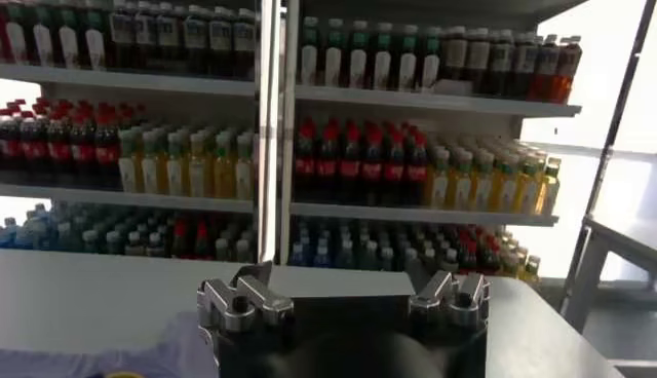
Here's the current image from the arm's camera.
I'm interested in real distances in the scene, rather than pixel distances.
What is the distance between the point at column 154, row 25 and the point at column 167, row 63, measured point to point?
Approximately 4.3 inches.
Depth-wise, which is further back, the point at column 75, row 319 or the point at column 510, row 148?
The point at column 510, row 148 is further.
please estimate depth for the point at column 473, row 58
38.5 inches, roughly.
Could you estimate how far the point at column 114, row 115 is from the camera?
The point at column 114, row 115 sits about 42.8 inches away.
